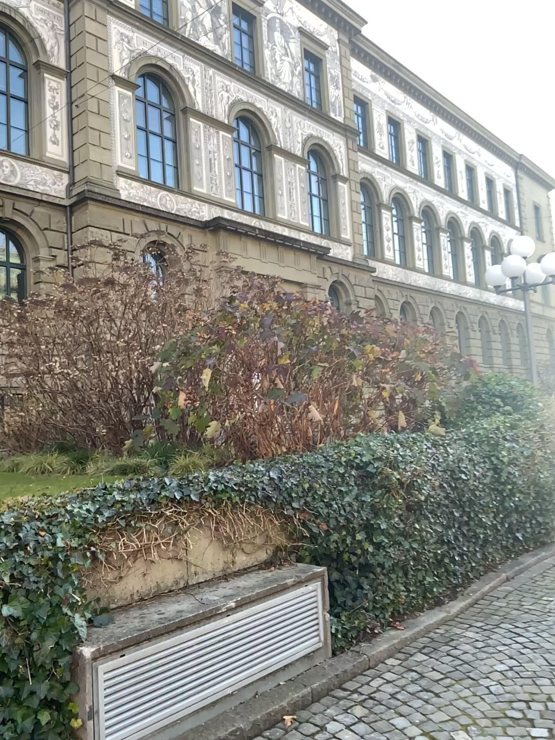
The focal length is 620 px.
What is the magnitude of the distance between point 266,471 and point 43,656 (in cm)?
190

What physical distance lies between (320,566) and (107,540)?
5.36 feet

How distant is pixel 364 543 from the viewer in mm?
4395

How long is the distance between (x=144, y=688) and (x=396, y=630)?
6.66 feet

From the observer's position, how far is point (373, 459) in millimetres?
4836

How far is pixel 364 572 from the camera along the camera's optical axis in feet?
14.7

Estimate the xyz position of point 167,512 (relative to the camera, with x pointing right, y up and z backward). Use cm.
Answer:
(-61, -85, -348)

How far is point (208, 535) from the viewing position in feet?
12.2

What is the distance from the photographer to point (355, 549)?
439 cm

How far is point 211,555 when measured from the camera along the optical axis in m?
3.73

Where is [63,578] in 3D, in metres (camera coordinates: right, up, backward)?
(-0.94, -0.96, -2.73)

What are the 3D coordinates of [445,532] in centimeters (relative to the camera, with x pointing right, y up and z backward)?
(136, -137, -496)

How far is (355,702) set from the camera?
3.32 metres

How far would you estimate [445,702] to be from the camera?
329 cm

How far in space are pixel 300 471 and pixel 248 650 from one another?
1.28 metres

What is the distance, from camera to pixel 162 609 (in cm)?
305
